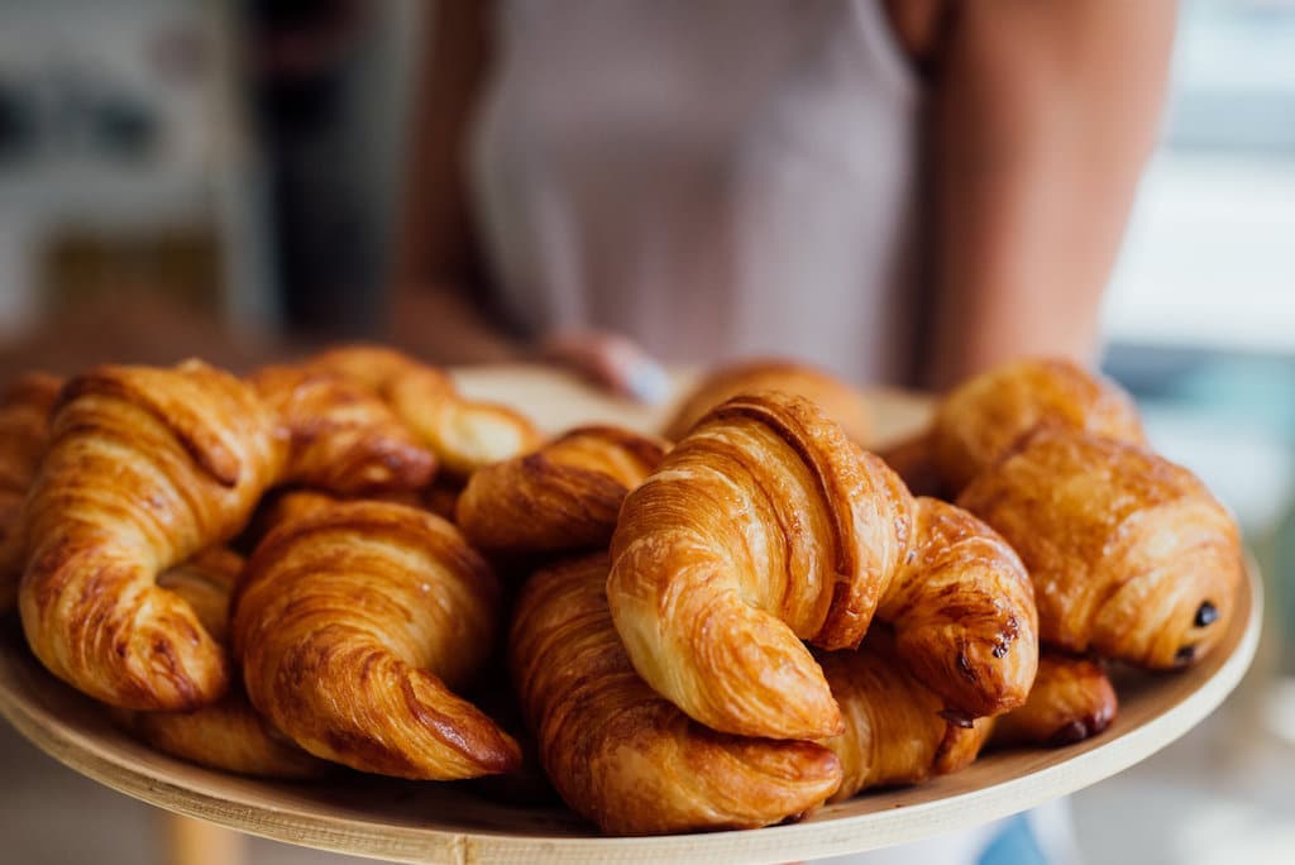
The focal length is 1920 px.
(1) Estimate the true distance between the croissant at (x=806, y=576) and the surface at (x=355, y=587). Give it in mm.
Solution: 143 mm
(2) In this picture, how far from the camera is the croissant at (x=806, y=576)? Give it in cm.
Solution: 55.5 cm
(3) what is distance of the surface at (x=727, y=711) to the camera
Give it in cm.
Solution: 52.8 cm
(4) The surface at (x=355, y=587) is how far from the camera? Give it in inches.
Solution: 23.5 in
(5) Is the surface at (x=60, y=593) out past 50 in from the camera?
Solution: nope
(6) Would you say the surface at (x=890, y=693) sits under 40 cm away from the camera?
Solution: nope
